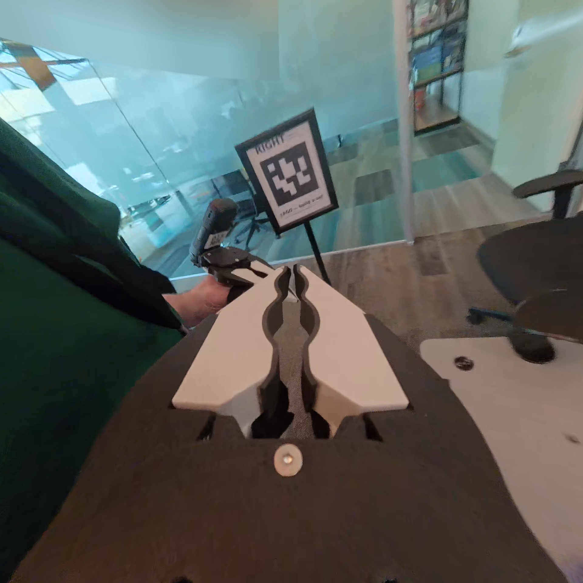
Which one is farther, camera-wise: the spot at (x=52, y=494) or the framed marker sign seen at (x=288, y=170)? framed marker sign seen at (x=288, y=170)
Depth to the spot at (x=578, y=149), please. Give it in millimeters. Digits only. 1419
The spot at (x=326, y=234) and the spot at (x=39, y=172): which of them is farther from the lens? spot at (x=326, y=234)
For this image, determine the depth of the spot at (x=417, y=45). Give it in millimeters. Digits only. 3351
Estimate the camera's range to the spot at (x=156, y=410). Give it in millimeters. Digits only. 62
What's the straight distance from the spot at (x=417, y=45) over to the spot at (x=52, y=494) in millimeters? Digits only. 5099
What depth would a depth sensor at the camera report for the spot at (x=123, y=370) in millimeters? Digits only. 230
